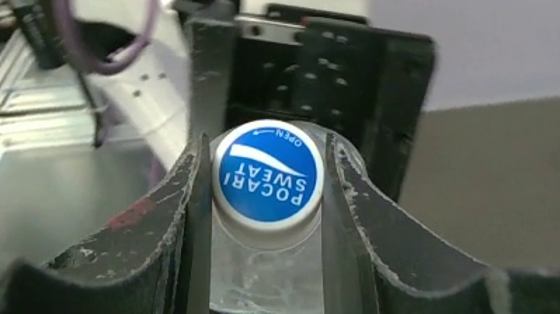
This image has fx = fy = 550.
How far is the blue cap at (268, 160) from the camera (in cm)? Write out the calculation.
True span ≈ 2.7 cm
Edge pixels: (268, 121), (268, 230)
Span in pixels = 230 - 121 = 109 px
Distance = focal length · true span / span in pixels = 550 · 2.7 / 109 = 13.6 cm
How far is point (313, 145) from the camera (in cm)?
13.9
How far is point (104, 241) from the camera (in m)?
0.082
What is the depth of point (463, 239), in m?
0.703
